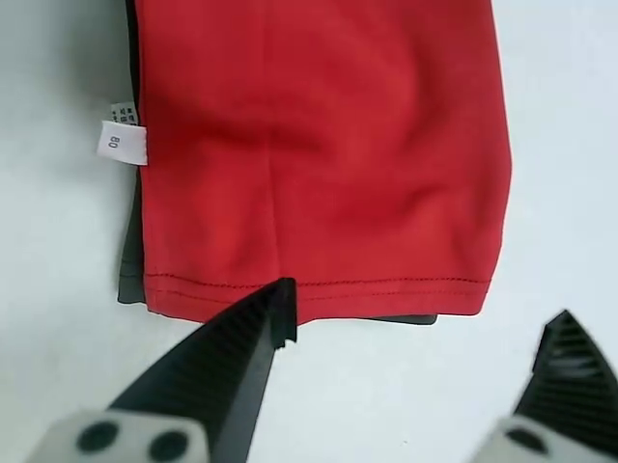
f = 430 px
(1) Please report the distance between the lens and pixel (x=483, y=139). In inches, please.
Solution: 7.1 in
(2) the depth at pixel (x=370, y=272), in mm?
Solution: 182 mm
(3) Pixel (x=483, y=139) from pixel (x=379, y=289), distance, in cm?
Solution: 7.6 cm
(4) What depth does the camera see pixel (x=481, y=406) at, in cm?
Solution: 26.0 cm
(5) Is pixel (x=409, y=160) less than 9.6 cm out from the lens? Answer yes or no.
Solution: no
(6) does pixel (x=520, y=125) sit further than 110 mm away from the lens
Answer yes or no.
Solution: yes
